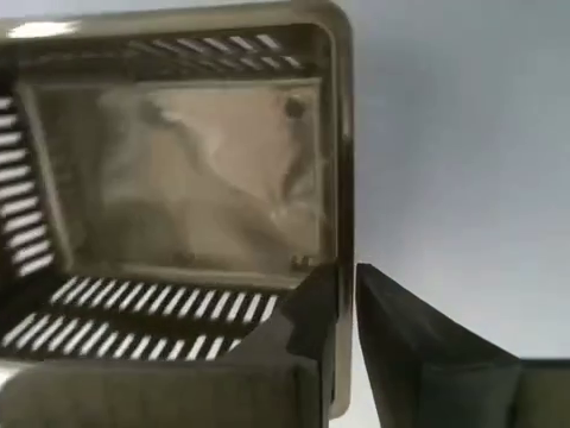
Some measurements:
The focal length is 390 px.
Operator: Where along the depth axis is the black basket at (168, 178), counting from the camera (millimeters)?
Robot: ~179mm
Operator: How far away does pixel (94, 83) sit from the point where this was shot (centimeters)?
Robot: ~17cm
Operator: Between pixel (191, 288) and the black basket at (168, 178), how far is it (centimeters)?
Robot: ~5cm
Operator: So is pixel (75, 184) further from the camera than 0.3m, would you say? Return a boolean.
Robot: false
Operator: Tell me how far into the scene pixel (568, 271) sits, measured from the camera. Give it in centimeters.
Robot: ~12cm
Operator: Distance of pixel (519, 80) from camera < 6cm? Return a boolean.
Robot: false
